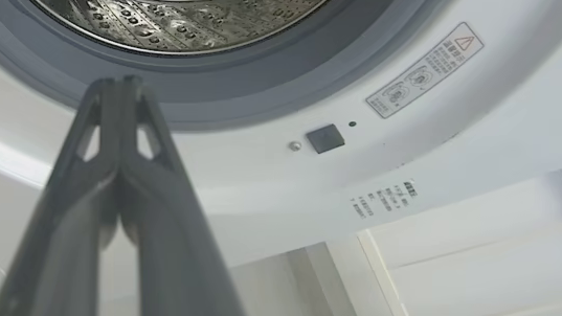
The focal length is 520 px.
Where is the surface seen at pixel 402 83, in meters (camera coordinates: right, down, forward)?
(0.082, -0.053, 0.394)

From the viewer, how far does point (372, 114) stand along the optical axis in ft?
1.353

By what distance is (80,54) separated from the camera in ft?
1.252

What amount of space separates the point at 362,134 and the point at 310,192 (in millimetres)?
62

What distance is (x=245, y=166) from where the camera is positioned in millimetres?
439

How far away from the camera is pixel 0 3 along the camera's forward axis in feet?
1.073

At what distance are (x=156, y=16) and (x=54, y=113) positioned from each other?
336 millimetres

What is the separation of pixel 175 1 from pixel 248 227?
1.240 feet

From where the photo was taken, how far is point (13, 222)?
1.425 feet

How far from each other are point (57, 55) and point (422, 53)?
10.13 inches

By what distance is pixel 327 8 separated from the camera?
1.297 ft

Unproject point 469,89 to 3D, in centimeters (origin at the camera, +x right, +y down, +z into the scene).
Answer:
(12.4, -4.9, 39.6)

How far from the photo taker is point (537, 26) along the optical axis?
0.361 m

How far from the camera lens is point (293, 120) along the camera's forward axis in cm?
41.2

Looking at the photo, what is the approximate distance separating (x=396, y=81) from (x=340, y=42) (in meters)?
0.049

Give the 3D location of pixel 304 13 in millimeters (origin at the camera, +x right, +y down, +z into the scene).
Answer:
(19, -112, 411)

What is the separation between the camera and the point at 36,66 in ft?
1.125

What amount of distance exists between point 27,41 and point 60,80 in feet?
0.123
